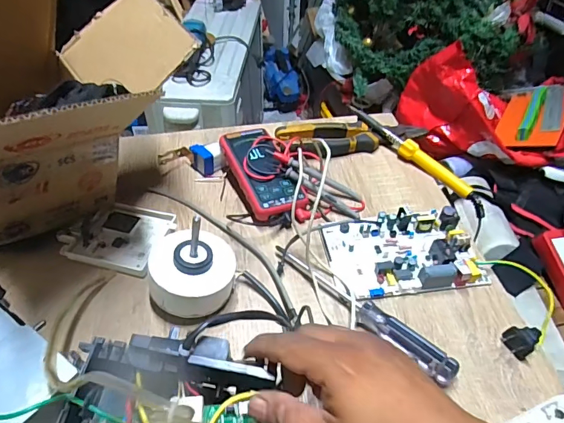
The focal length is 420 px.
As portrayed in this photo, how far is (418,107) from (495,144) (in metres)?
0.219

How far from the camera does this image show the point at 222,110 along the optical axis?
3.754 feet

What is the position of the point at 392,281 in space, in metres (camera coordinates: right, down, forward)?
(0.122, 0.078, 0.476)

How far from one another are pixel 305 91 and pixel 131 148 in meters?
1.434

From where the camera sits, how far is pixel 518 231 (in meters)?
0.946

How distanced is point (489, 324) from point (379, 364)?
239 millimetres

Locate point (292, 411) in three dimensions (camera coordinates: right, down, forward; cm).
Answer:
(0.7, 12.9, 27.3)

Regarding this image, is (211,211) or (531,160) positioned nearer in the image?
(211,211)

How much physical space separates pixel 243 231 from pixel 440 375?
0.270m

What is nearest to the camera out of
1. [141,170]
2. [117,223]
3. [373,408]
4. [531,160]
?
[373,408]

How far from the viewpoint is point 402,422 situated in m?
0.245

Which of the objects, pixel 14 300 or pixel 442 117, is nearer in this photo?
pixel 14 300

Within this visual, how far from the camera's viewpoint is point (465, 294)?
477 millimetres

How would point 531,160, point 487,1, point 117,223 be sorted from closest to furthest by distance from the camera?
point 117,223 → point 531,160 → point 487,1

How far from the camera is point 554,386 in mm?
406

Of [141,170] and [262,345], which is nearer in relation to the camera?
[262,345]

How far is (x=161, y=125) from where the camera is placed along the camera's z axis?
1.166 metres

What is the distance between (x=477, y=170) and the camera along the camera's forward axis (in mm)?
1059

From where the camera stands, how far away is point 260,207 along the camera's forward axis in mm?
526

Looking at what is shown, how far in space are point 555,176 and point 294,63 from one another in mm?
1307

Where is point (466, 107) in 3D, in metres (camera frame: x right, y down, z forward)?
(0.411, -0.232, 0.962)

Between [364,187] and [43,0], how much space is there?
444 millimetres

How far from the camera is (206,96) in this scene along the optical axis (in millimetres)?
1133
